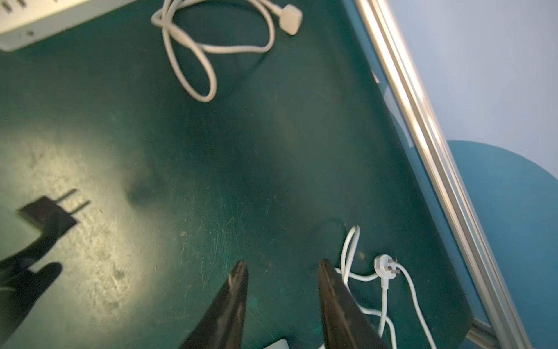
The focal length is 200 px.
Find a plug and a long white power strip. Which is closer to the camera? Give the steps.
Plug: pixel (291, 13), depth ≈ 32.3 cm
Long white power strip: pixel (62, 16), depth ≈ 24.3 cm
Depths: 24.3 < 32.3
Closer to the camera: long white power strip
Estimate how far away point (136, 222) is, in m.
0.26
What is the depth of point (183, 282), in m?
0.27
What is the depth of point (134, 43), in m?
0.28
